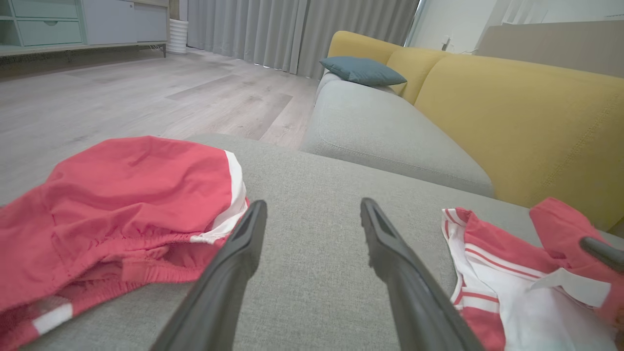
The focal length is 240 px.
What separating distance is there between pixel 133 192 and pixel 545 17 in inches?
85.78

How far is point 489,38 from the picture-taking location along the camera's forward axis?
1458 millimetres

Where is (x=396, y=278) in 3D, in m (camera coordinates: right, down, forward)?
(0.025, 0.028, 0.071)

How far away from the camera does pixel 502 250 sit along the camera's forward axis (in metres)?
0.267

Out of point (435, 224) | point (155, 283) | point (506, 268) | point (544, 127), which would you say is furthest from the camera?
point (544, 127)

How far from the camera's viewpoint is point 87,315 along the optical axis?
162 millimetres

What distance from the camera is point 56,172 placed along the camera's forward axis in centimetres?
22.0

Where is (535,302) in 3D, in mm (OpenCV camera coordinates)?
(217, 114, 222)

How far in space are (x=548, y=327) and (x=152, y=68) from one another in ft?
8.943

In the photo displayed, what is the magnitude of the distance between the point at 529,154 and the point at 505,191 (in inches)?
4.59

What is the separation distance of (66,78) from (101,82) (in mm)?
207

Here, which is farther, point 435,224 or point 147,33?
point 147,33

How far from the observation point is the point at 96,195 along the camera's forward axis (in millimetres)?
211

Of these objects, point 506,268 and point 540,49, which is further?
point 540,49

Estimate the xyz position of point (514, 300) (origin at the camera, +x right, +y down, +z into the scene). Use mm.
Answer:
(194, 110, 220)

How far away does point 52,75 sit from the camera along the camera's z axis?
1.447 m

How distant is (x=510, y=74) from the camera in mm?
804

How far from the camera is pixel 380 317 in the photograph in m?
0.205

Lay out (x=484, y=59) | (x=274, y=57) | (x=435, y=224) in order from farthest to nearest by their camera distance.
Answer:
(x=274, y=57) > (x=484, y=59) > (x=435, y=224)

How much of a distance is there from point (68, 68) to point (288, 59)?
2.501 meters

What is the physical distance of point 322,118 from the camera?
795 mm

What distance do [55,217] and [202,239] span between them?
0.130 meters

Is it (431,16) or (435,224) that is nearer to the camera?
(435,224)
